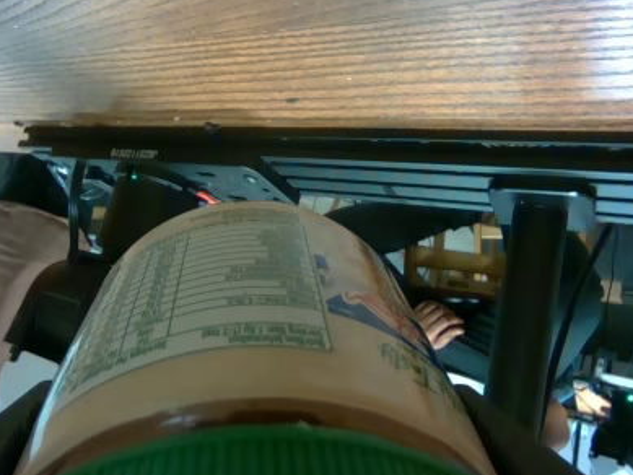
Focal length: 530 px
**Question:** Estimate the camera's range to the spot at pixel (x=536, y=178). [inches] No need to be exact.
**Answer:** That's 10 in.

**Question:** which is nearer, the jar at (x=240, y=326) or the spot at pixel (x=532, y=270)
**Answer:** The jar at (x=240, y=326) is nearer.

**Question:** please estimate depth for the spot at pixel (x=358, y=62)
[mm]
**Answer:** That's 231 mm.

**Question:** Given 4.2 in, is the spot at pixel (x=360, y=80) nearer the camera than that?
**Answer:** No

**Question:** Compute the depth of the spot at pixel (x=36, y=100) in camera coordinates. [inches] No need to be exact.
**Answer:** About 15 in from the camera.

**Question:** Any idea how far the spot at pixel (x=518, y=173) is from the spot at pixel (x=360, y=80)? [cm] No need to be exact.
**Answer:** Best guess: 9 cm.

